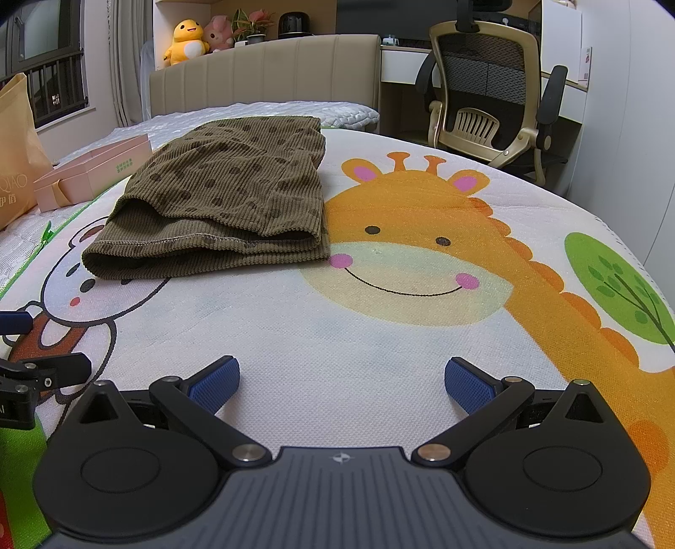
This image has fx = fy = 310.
(1) From this vantage point, how far off is point <260, 387>? I need it in cm. Reply in plain English.
Solution: Seen from the camera, point <260, 387> lies at a depth of 13.8 centimetres.
(2) Which of point <598, 201> or point <133, 78> is the shorter distance from the camera? Reply in plain English.
Solution: Between point <598, 201> and point <133, 78>, the one more in the foreground is point <598, 201>.
(3) Is point <298, 144> farther from the camera than point <386, 343>?
Solution: yes
(4) Say which is nearer to the lens: point <234, 197> or point <391, 24>. Reply in plain English.
Solution: Comparing point <234, 197> and point <391, 24>, the smaller distance from the camera belongs to point <234, 197>.
(5) If you measured straight from point <598, 201> to point <133, 78> with a ruler, what would you get? I need it in cm. Reply in plain English.
Solution: Between point <598, 201> and point <133, 78>, the distance is 306.9 centimetres.
